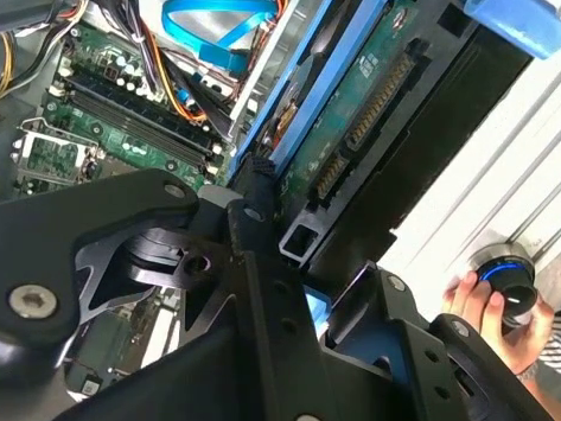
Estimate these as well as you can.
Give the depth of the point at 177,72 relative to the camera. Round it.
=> ~36 cm
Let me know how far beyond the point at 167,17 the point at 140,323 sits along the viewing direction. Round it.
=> ~25 cm
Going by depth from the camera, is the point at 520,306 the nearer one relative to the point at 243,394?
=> no
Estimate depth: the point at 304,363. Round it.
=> ~7 cm
